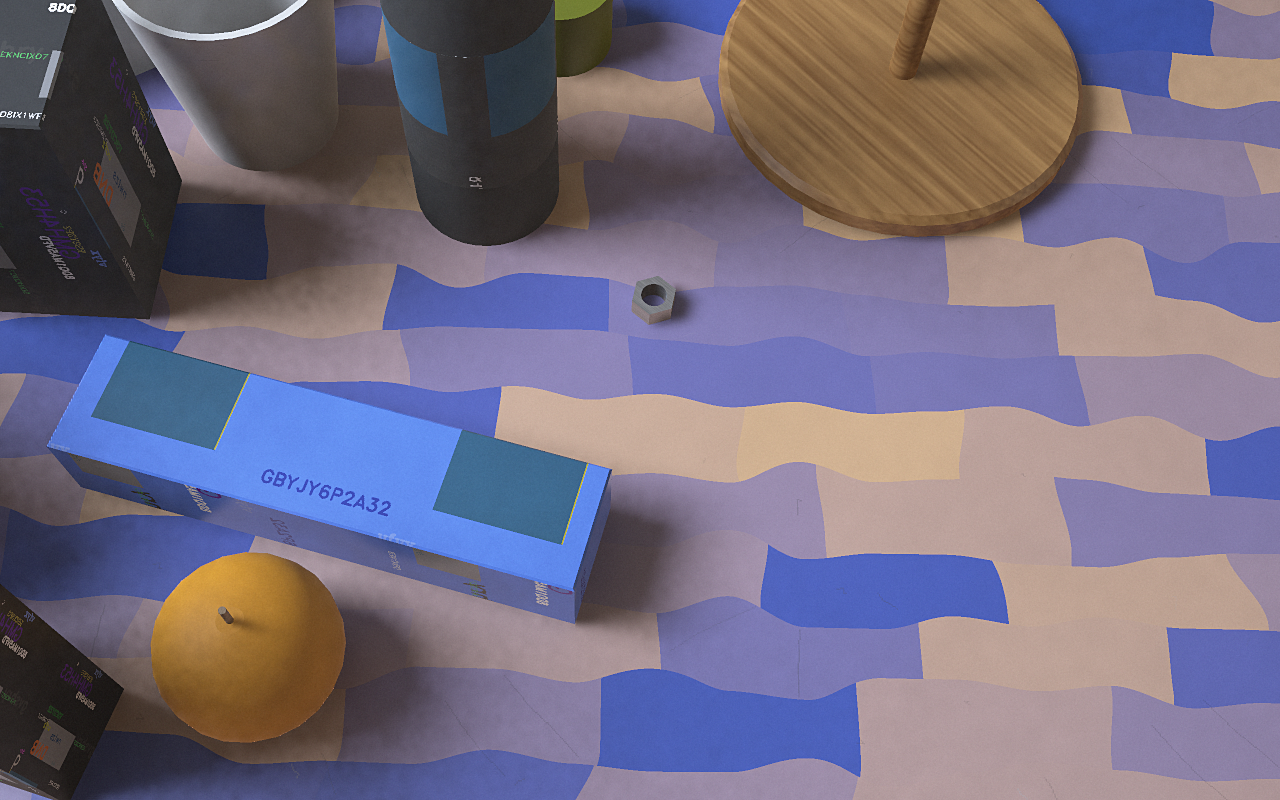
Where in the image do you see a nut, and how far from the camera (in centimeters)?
[653,289], 54.4 centimeters

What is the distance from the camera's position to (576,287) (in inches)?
21.57

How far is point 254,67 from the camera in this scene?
0.498 meters

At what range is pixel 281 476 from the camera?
465 mm

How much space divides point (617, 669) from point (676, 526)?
0.192 feet

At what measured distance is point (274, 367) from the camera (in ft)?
1.727

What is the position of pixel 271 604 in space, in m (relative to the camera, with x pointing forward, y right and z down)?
(0.427, -0.117, 0.065)

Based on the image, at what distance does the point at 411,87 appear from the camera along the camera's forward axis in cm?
47.8

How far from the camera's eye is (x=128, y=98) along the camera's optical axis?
0.498 m

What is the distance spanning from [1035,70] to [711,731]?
322 millimetres

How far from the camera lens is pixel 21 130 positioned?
42.7 cm

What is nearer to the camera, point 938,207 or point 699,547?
point 699,547

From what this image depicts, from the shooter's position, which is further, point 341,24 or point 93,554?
point 341,24

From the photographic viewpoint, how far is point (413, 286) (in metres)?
0.545

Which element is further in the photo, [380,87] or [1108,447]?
[380,87]

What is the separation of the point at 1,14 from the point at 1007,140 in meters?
0.388

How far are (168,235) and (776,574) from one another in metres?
0.281

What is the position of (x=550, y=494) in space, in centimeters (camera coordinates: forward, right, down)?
(46.6, -3.1, 3.3)
